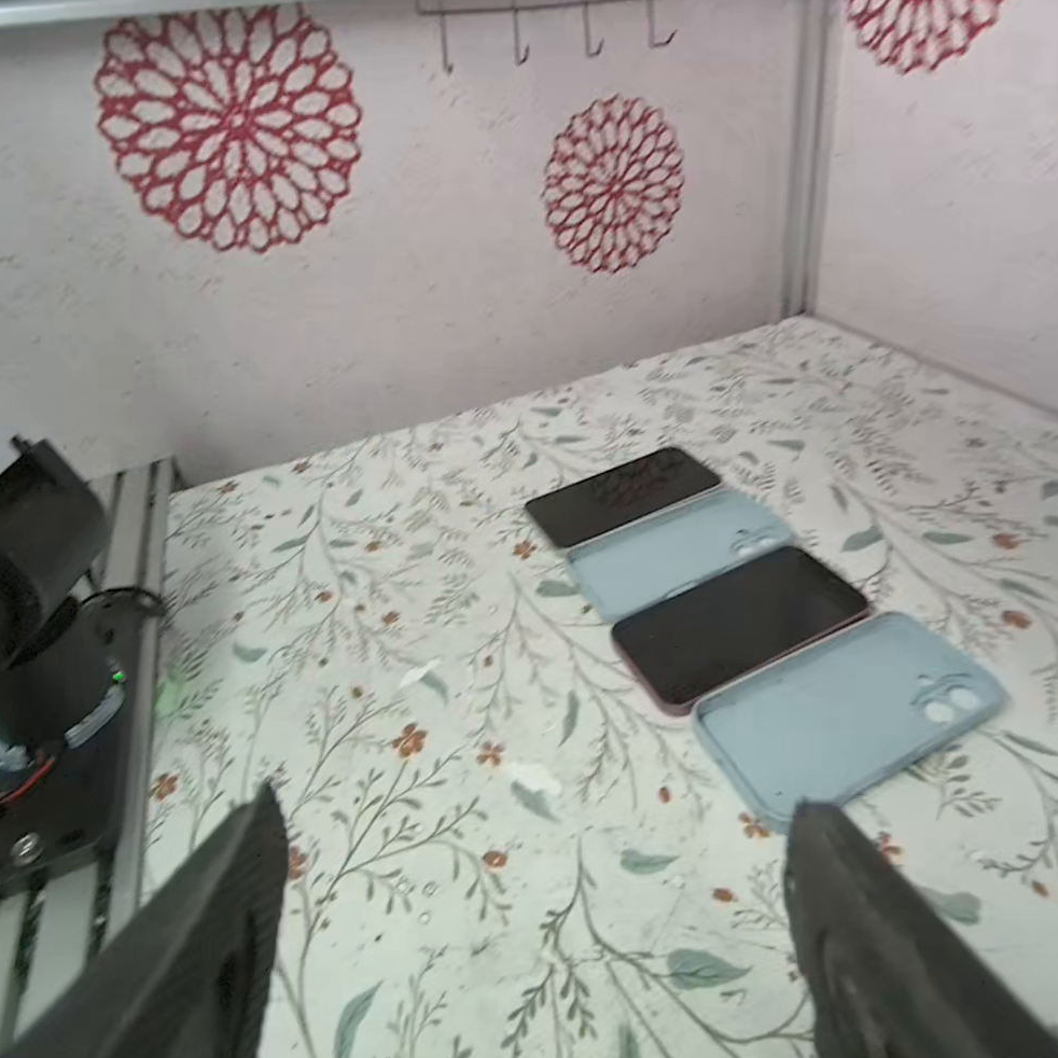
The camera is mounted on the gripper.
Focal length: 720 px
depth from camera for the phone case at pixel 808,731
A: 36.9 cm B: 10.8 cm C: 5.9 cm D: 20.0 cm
A
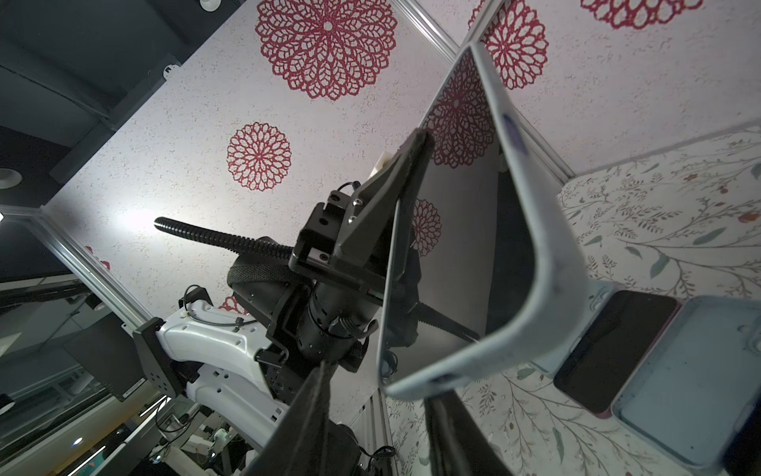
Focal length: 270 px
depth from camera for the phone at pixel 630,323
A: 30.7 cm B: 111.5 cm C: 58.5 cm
A
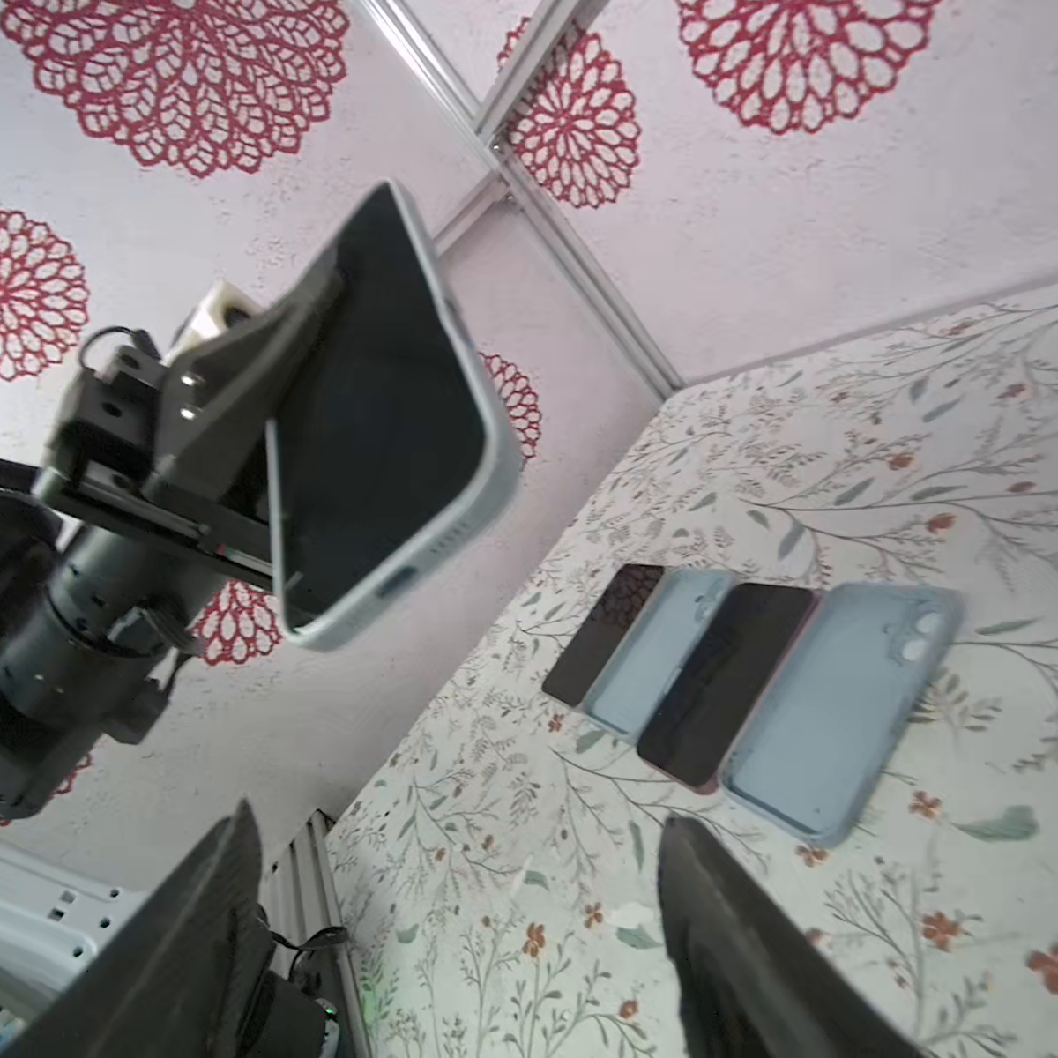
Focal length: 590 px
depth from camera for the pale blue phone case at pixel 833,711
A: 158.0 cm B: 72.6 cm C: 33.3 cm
C
